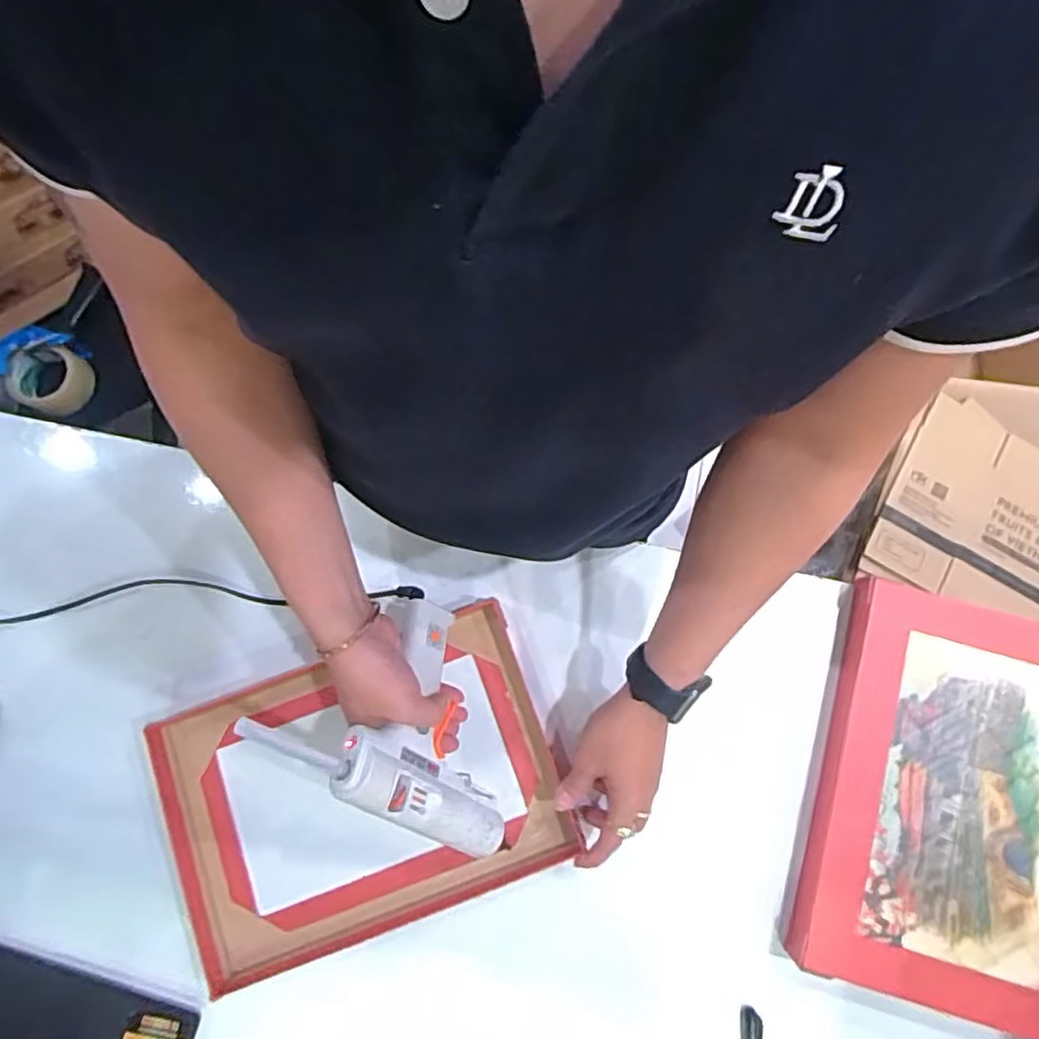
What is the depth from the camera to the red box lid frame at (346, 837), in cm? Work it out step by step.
Edge pixels: (175, 865), (542, 727)
Physical size across the line of sight: about 34.4 cm
Size in pixels = sqrt((542 - 175)^2 + (865 - 727)^2) = 392 px
Focal length: about 650 px
Distance = focal length * physical size / size in pixels = 650 * 34.4 / 392 = 57.0 cm
